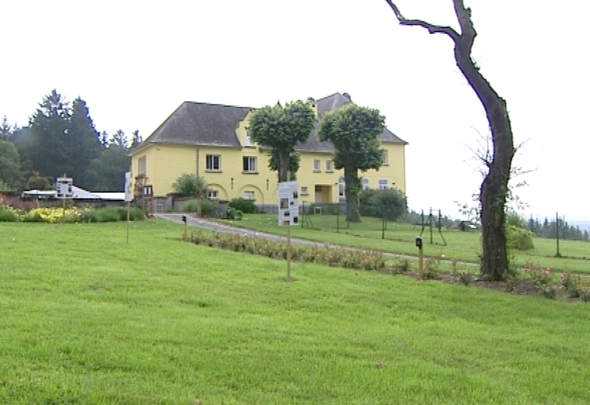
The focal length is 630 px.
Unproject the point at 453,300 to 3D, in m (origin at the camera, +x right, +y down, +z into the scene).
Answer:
(2.58, 1.61, 10.25)

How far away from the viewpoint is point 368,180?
56938mm

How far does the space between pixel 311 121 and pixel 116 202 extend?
14.1 meters

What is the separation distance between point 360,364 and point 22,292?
5.40 meters

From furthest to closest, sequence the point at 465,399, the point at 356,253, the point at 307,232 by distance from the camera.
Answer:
1. the point at 307,232
2. the point at 356,253
3. the point at 465,399

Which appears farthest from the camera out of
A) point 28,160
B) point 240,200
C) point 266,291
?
point 28,160

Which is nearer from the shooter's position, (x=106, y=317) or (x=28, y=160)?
(x=106, y=317)

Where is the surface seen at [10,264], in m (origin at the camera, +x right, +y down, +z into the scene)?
(-5.32, 1.17, 11.75)

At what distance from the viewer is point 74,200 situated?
130 ft

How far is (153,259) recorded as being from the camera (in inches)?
557

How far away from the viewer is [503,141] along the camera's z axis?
1316 centimetres

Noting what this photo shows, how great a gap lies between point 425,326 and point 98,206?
31992mm

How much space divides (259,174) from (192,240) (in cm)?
3197

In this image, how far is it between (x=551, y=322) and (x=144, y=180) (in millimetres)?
29780

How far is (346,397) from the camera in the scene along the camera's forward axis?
5086 millimetres

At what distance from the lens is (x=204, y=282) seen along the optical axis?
11031mm

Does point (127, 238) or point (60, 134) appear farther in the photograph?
point (60, 134)

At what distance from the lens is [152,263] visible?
13.3 meters

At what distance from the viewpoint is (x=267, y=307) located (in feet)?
29.4

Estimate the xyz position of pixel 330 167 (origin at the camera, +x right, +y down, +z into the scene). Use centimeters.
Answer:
(310, -310, 5562)

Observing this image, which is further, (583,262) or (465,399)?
(583,262)

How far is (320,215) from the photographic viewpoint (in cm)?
4547

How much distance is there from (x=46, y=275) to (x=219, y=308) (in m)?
3.70
